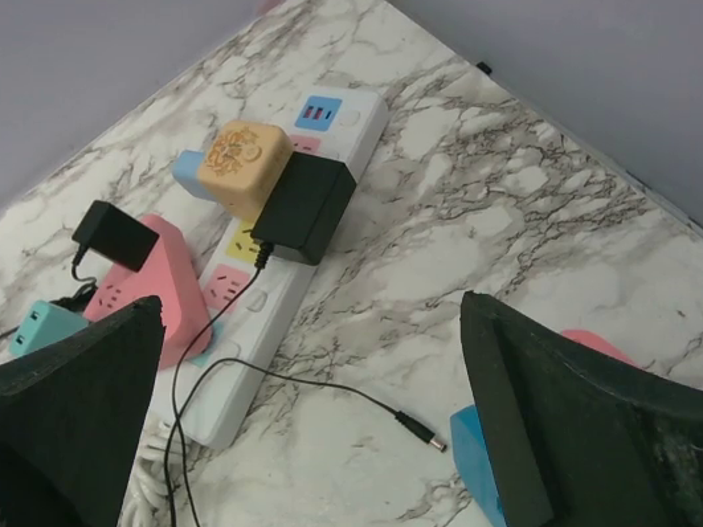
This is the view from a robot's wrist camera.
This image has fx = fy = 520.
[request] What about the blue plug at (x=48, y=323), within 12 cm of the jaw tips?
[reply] No
